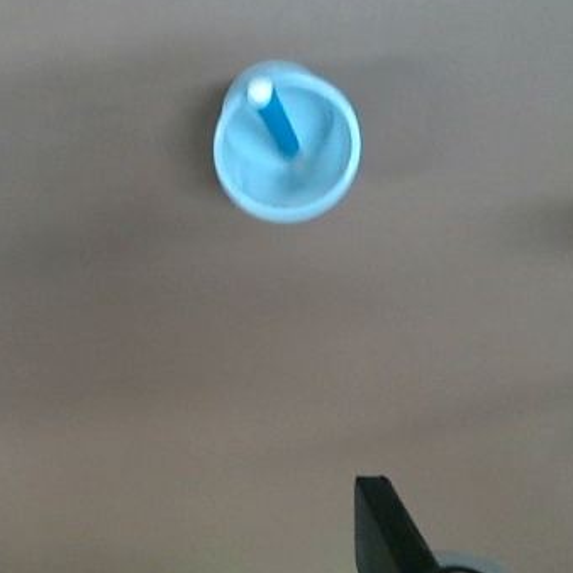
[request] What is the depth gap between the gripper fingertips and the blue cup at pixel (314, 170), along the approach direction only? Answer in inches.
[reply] 12.4 inches
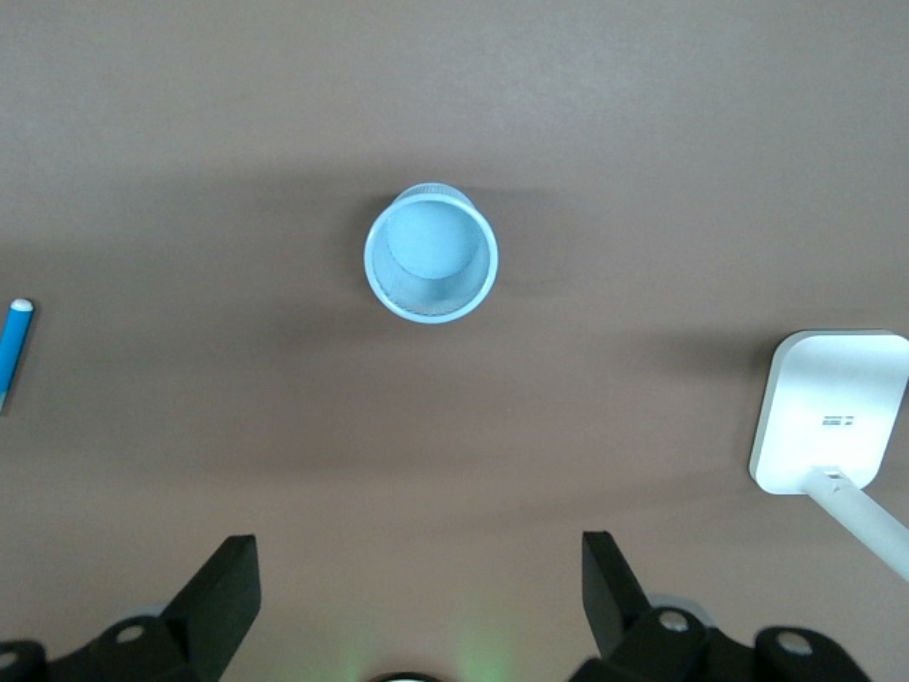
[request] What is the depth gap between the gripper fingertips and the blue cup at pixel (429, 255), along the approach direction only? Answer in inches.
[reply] 12.2 inches
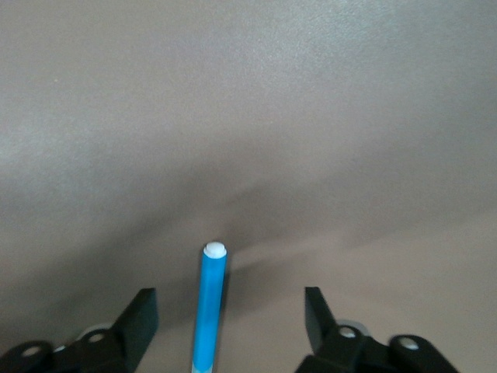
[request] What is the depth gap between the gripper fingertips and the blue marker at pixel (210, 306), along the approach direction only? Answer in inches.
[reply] 1.6 inches
